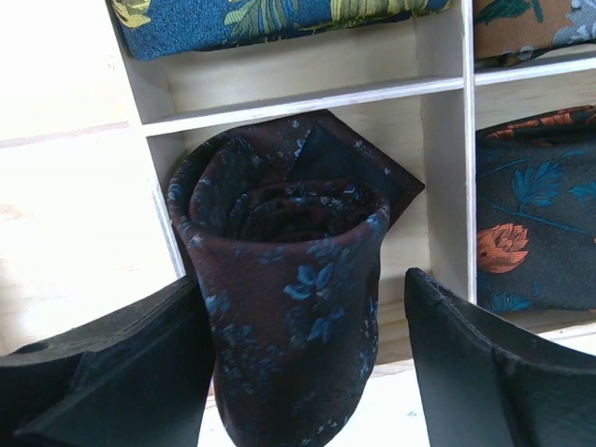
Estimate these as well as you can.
Prompt: What is the range offset of pixel (347, 163) behind pixel (185, 122)? Give it in cm.
Response: roughly 4.7 cm

Prompt: Pixel (90, 43): less than 7 cm from camera? True or false?
Response: false

Prompt: What's the 3D distance pixel (185, 122) to pixel (491, 285)? Give it in cm.
Response: roughly 13.2 cm

Prompt: Report the point-to-point distance between pixel (26, 317) and pixel (90, 43). Give it in cm.
Response: roughly 13.5 cm

Prompt: Tell me how far into the scene pixel (491, 285) sits, measured from the camera. Give it in cm.
Response: roughly 16.1 cm

Prompt: Tell me how far into the scene pixel (593, 103) sits, measured from the camera. Give it in cm.
Response: roughly 17.8 cm

